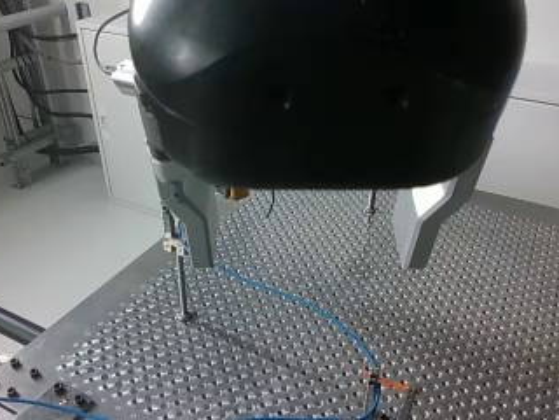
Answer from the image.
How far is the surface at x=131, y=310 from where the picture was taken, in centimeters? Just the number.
67.0

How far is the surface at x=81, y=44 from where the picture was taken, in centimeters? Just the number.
188.3

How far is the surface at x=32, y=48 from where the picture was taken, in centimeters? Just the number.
217.1

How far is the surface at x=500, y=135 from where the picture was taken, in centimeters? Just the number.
134.5

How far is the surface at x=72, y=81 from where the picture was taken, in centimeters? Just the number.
230.1

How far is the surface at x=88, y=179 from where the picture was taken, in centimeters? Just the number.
241.1

